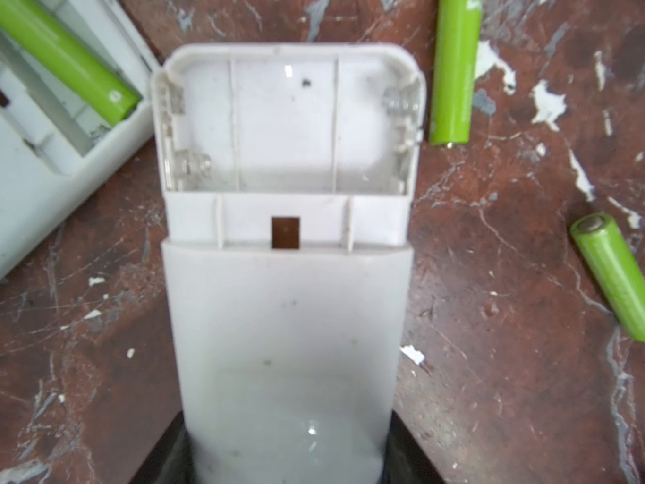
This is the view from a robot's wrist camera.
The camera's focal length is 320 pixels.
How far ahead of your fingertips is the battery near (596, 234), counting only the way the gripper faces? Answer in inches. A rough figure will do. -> Still 1 inch.
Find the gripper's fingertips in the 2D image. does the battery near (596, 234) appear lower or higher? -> In the 2D image, the battery near (596, 234) appears higher than the gripper's fingertips.
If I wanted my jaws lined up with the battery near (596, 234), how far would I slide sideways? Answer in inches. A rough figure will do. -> Should be 4 inches right.
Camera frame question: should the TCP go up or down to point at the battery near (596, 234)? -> Up, in its own frame.
